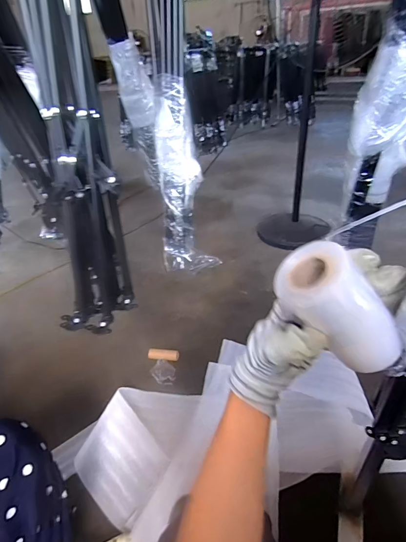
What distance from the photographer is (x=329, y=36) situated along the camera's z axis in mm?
1401

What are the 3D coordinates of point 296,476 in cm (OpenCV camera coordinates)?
(22.9, 50.3, 81.9)

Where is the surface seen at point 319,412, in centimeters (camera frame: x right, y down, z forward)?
(30.4, 37.1, 87.6)

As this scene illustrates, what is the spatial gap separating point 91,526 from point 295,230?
1.520m

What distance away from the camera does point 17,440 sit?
18.34 inches

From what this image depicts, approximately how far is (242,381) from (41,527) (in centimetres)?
40.4

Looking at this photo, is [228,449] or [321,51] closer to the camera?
[228,449]

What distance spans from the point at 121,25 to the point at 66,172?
402 mm

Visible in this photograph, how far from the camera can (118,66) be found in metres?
0.630

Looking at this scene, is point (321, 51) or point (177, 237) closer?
point (177, 237)

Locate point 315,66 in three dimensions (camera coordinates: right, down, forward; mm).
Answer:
(498, -907, 1483)

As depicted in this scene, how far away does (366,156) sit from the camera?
1.470ft

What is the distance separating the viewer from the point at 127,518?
79.6 cm

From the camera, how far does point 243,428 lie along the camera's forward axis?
302 mm

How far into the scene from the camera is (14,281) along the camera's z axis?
5.671 feet

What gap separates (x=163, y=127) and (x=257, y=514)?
1.869ft

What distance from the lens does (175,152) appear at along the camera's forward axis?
0.609 m

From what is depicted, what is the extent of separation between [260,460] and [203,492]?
58mm

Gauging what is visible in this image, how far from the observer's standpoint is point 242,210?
243.3 centimetres

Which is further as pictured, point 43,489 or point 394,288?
point 43,489

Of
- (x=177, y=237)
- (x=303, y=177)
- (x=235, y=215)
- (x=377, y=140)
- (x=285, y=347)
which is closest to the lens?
(x=285, y=347)

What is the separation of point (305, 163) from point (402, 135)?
1360 mm

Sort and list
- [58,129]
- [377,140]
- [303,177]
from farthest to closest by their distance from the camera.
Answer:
[303,177], [377,140], [58,129]
